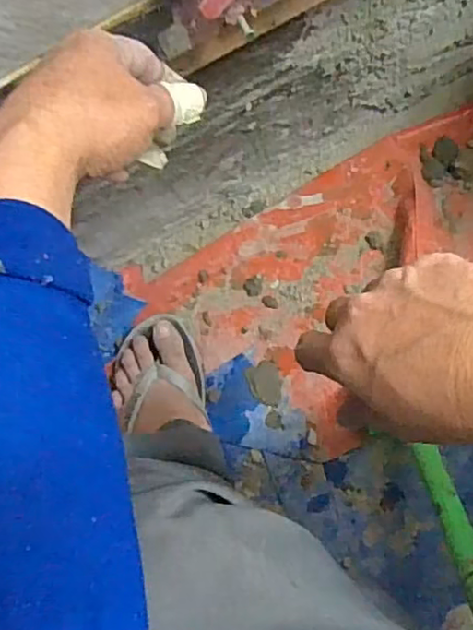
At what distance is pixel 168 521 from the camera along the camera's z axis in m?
0.260

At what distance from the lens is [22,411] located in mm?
224

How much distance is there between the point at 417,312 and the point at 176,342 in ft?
1.642

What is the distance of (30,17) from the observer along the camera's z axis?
38.7cm

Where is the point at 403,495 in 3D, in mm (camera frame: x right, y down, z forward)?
(195, 211, 688)

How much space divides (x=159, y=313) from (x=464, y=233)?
15.00 inches

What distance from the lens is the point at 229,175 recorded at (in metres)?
0.733

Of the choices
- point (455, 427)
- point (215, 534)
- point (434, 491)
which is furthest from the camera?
point (434, 491)

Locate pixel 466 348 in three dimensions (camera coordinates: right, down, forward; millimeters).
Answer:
(92, 14, 238)

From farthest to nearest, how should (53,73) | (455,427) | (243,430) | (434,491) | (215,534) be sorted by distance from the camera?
(243,430), (434,491), (53,73), (215,534), (455,427)

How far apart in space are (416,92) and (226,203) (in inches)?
10.24

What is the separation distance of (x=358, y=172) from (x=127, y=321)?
330 mm

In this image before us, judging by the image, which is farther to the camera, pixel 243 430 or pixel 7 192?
pixel 243 430

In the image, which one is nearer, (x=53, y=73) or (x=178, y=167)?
(x=53, y=73)

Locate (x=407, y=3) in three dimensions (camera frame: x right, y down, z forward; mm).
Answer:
(160, -282, 572)

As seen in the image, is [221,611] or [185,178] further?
[185,178]

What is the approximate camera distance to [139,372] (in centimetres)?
74.0

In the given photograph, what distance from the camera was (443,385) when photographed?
0.793 ft

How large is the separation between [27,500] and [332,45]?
515mm

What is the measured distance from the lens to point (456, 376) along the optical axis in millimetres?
238

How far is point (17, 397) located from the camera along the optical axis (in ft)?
0.745

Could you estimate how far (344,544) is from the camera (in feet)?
2.229

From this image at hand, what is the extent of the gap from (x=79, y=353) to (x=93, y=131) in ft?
0.391
